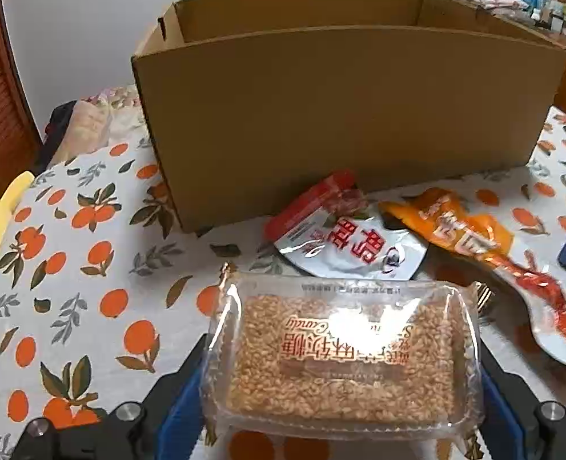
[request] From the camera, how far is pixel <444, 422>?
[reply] 3.0 inches
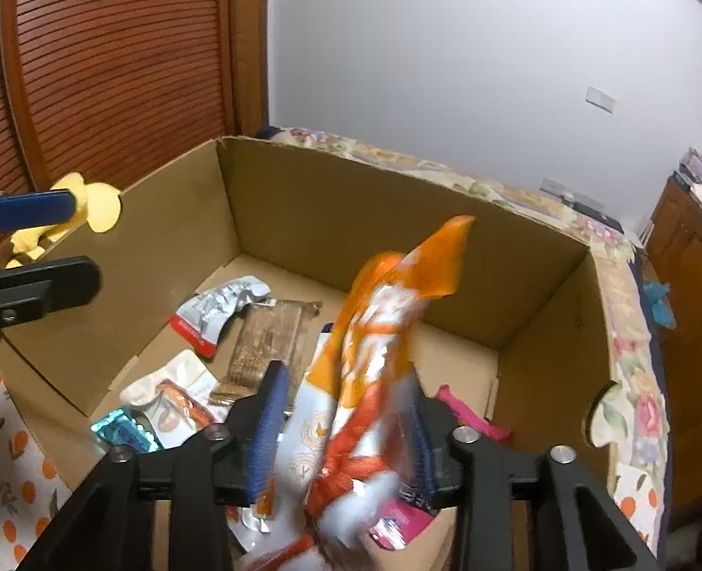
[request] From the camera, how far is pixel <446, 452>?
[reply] 2.8 inches
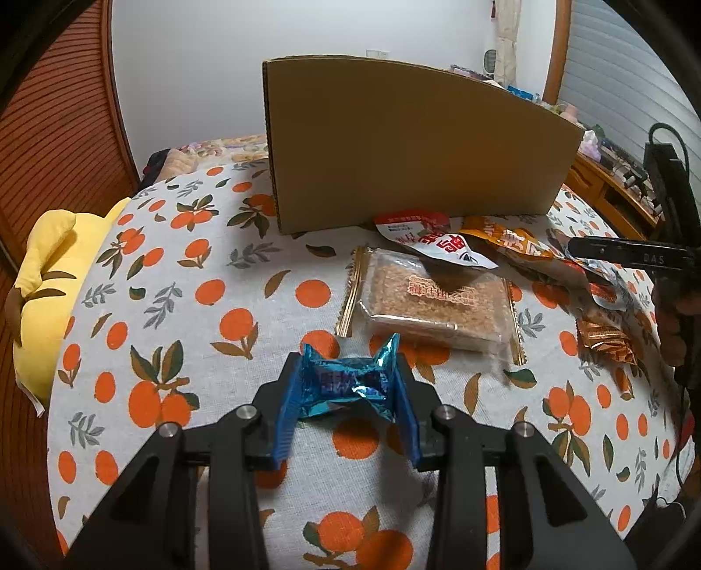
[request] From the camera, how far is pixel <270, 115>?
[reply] 4.7 inches
